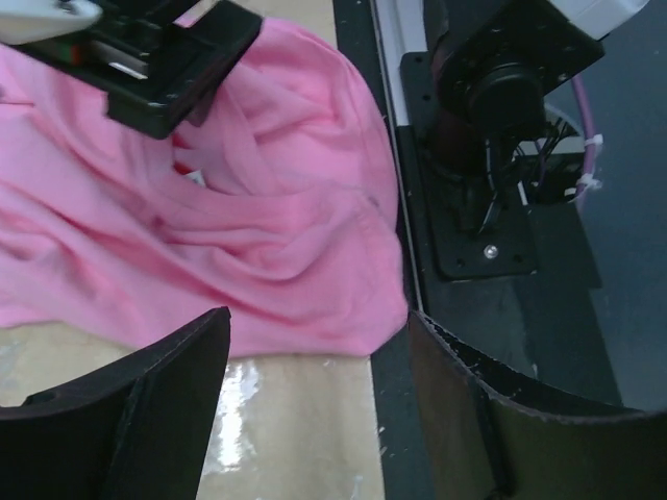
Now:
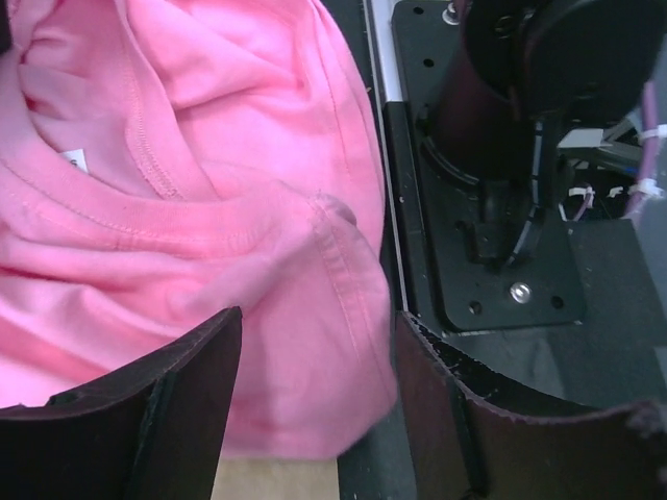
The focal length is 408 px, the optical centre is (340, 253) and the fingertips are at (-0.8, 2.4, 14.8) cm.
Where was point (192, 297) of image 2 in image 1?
[278, 254]
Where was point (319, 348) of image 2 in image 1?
[357, 285]
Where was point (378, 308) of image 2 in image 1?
[395, 259]
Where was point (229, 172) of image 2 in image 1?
[292, 176]
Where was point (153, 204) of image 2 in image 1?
[247, 200]
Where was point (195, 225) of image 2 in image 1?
[274, 211]
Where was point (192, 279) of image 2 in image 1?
[277, 244]
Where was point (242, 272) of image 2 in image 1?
[307, 238]
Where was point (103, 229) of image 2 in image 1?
[218, 218]
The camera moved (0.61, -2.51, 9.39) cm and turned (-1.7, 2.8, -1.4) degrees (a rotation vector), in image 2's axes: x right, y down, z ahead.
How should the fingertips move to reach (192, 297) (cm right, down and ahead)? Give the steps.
Match in image 1: (278, 254)
Lens distortion: small
Without the rotation = (278, 254) rotated by (1.7, -2.8, 1.4) degrees = (258, 240)
Shift in x = 258 - 192 = 66 px
Pixels from centre = 258 - 340 = -82 px
Depth = (focal length · move right - pixels from centre · move ahead) / shift = (408 · 0.61 - (-82) · 9.39) / 66 = (248.88 - (-769.98)) / 66 = 1018.86 / 66 = 15.4 cm
Right of the camera = (x - centre x) · depth / focal length = (192 - 340) · 15.4 / 408 = -5.6 cm
Down from the camera = (y - centre y) · depth / focal length = (297 - 253) · 15.4 / 408 = 1.7 cm
Offset = (right, down, depth) - fingertips = (-5.6, 1.7, 15.4) - (-0.8, 2.4, 14.8) = (-4.8, -0.7, 0.6) cm
Between the fingers? maybe
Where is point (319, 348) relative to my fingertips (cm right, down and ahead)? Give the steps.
Match in image 1: (357, 285)
Lens distortion: small
Without the rotation = (357, 285) rotated by (1.7, -2.8, 1.4) degrees = (336, 273)
Shift in y = 273 - 348 = -75 px
Pixels from centre = 273 - 253 = 20 px
Depth = (focal length · move down - pixels from centre · move ahead) / shift = (408 · (-2.51) - 20 · 9.39) / (-75) = (-1024.08 - 187.8) / (-75) = -1211.88 / (-75) = 16.2 cm
Right of the camera = (x - centre x) · depth / focal length = (319 - 340) · 16.2 / 408 = -0.8 cm
Down from the camera = (y - centre y) · depth / focal length = (348 - 253) · 16.2 / 408 = 3.8 cm
Offset = (right, down, depth) - fingertips = (-0.8, 3.8, 16.2) - (-0.8, 2.4, 14.8) = (0.0, 1.4, 1.4) cm
Between the fingers? no
